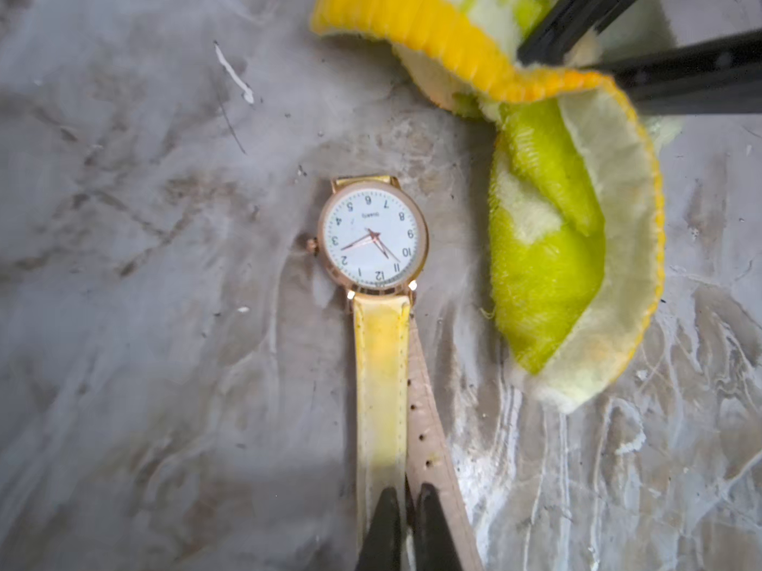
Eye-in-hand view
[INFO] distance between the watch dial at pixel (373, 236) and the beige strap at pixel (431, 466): 0.06 m.
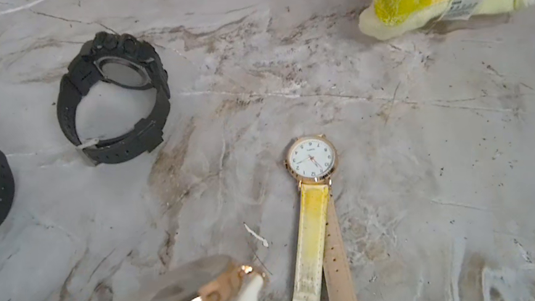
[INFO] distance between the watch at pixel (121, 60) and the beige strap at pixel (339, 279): 0.18 m.
